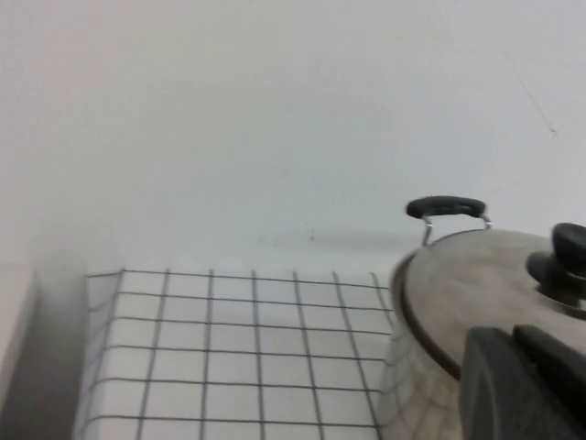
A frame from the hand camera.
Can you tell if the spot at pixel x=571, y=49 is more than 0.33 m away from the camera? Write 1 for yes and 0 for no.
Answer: 1
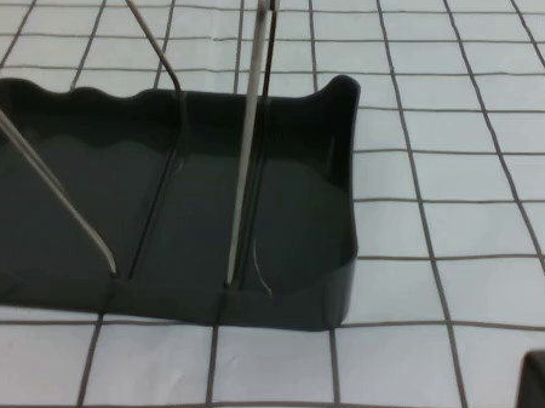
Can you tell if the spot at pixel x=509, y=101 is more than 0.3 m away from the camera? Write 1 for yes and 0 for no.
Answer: 1
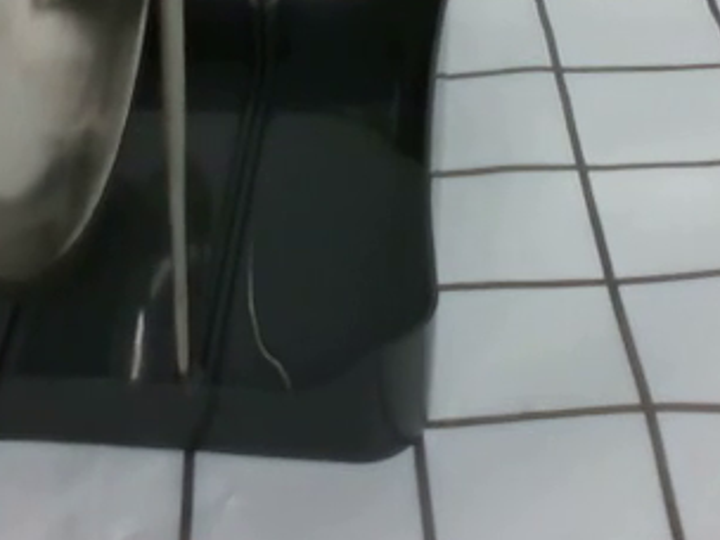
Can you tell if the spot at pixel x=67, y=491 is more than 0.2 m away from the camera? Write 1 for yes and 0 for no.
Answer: 1
